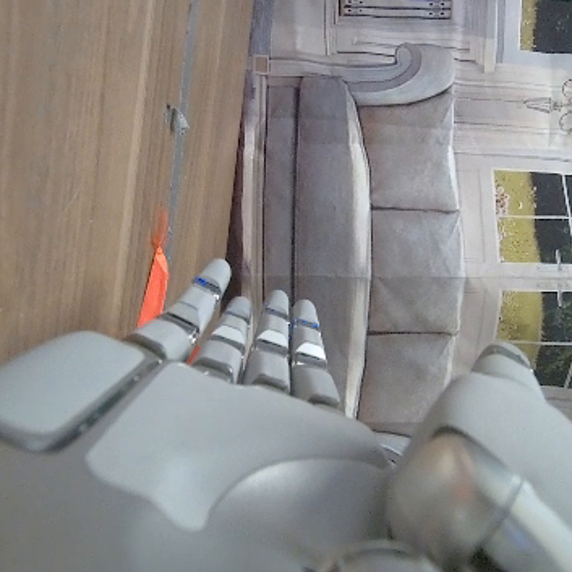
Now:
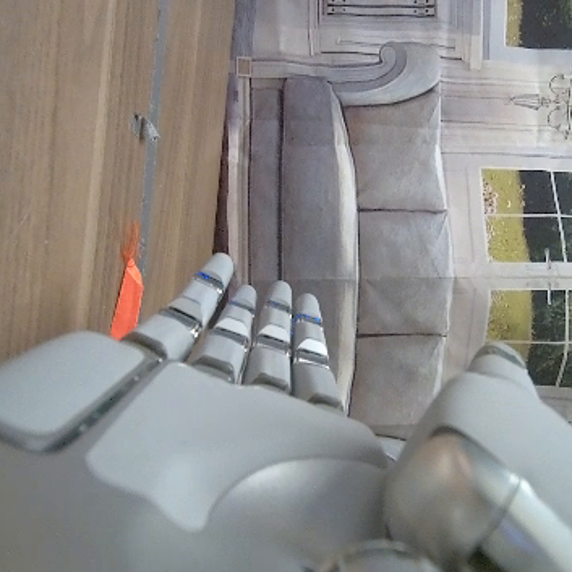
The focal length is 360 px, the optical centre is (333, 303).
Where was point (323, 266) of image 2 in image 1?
[335, 263]
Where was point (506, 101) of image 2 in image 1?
[519, 104]
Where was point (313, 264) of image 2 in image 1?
[326, 261]
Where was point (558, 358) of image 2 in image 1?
[567, 360]
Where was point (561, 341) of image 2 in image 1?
[570, 342]
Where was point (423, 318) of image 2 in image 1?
[434, 317]
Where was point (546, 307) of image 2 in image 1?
[557, 308]
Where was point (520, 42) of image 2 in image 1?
[534, 47]
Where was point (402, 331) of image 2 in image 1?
[412, 329]
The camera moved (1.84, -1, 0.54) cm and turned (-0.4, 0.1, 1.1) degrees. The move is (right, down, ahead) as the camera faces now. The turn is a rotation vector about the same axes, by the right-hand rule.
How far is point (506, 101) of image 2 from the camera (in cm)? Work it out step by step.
Match in image 1: (519, 104)
Lens distortion: small, but non-square pixels can throw off triangulation
Depth by eye ≈ 61.1 cm
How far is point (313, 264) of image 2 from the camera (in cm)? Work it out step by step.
Match in image 1: (326, 261)
Lens distortion: small
Without the rotation = (326, 261) rotated by (0.4, -0.1, -1.1) degrees = (325, 259)
Disparity in x = 325 - 313 = 12 px
Pixels from centre = 325 - 333 = -8 px
Depth = (focal length · move right - pixels from centre · move ahead) / disparity = (360 · 1.84 - (-8) · 0.54) / 12 = (662.4 - (-4.32)) / 12 = 666.72 / 12 = 55.6 cm
